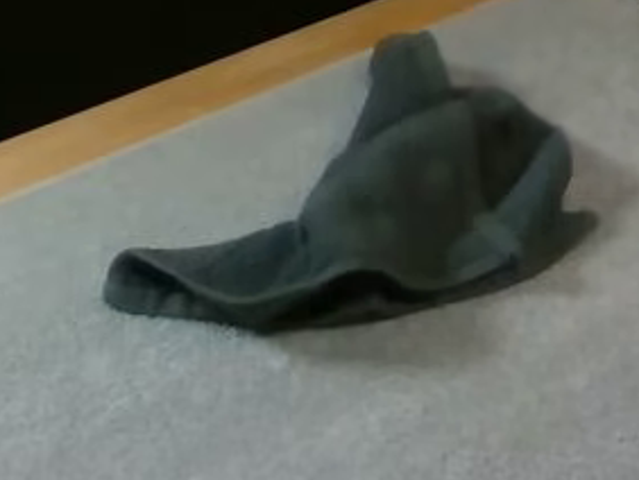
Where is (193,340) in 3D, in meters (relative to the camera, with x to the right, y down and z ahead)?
(-0.052, 0.041, 0.563)

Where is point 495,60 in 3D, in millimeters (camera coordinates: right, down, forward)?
(100, -102, 788)

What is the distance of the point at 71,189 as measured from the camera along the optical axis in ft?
2.157

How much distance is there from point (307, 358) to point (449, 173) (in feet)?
0.366

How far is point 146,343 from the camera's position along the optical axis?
0.562 meters

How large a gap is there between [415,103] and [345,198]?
0.376 ft

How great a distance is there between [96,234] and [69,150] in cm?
7.1

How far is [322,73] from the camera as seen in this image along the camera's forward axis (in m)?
0.745

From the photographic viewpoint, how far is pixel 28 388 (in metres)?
0.540

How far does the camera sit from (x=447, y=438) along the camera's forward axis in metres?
0.524

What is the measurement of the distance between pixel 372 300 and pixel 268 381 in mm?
59

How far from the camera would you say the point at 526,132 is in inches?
25.36

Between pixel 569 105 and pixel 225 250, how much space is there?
0.246 metres

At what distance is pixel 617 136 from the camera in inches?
28.19

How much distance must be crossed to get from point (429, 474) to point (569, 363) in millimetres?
87

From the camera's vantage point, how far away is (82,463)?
1.677 ft

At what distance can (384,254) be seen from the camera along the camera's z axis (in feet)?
1.859

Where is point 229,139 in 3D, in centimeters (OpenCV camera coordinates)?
(-4.5, -5.1, 70.0)
